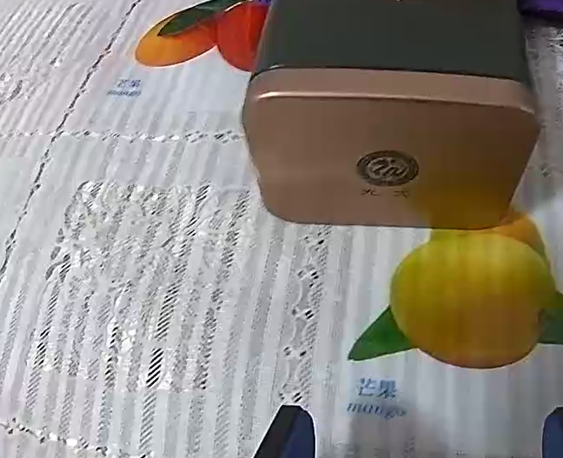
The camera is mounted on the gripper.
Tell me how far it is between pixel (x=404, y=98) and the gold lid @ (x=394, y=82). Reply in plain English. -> Straight-line distance, pixel (x=404, y=98) to the gold lid @ (x=394, y=82): 6 mm.
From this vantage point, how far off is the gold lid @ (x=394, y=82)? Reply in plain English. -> The gold lid @ (x=394, y=82) appears at a camera distance of 131 mm.
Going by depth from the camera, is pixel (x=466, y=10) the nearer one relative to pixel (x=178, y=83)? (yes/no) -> Yes.
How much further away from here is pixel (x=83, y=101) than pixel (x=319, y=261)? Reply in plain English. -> Taking pixel (x=319, y=261) as the reference, pixel (x=83, y=101) is farther away by 57 mm.
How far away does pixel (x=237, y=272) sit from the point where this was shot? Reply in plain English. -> Pixel (x=237, y=272) is at a depth of 179 mm.
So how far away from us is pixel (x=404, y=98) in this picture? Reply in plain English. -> In this image, the depth of pixel (x=404, y=98) is roughly 129 mm.
